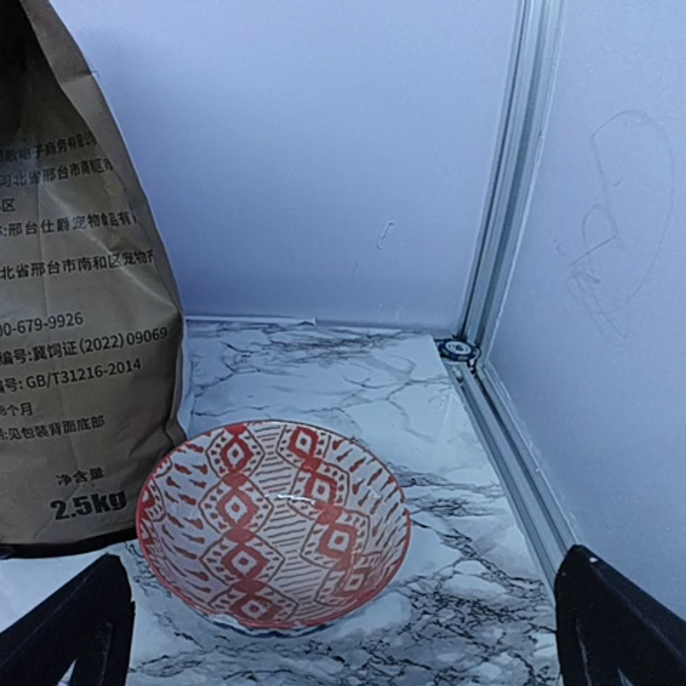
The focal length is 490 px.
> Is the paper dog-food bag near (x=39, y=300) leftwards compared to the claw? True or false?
True
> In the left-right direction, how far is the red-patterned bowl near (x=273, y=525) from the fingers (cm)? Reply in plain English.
From here, 3.6 cm left.
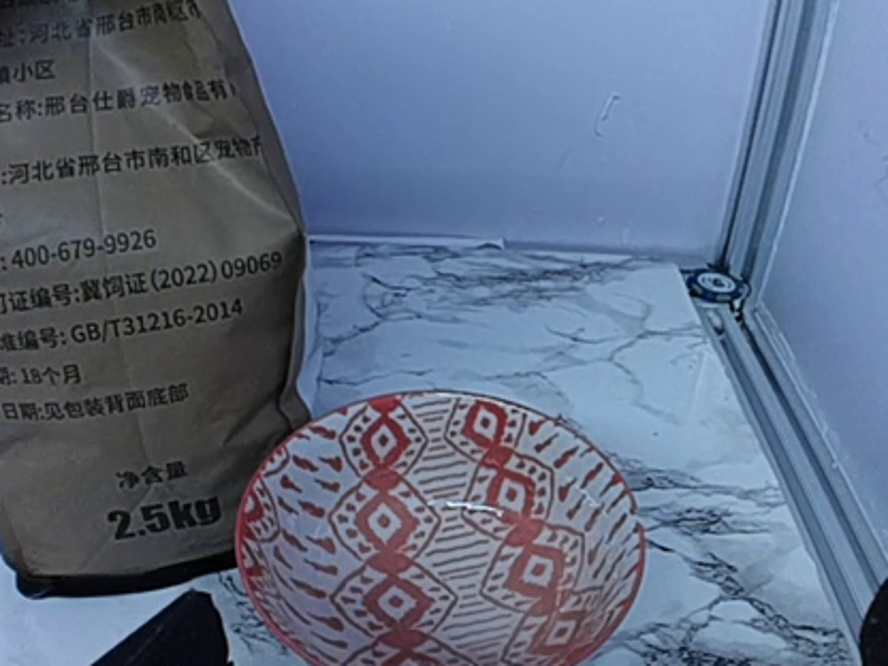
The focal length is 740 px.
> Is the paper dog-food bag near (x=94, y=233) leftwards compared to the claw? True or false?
True
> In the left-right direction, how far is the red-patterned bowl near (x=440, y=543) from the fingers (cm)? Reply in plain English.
From here, 3.6 cm left.
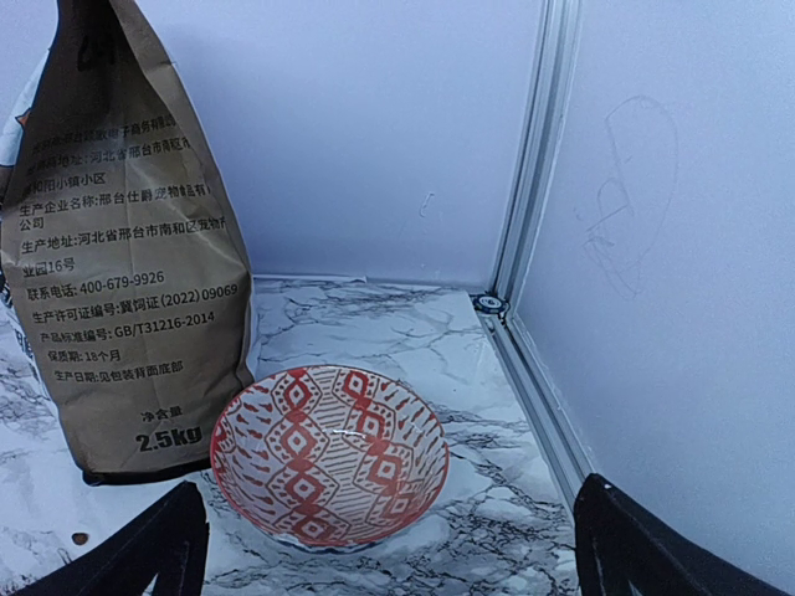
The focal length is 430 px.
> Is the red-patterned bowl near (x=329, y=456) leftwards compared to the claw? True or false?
True
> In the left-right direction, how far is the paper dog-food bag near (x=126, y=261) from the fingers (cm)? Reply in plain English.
From here, 11.8 cm left.
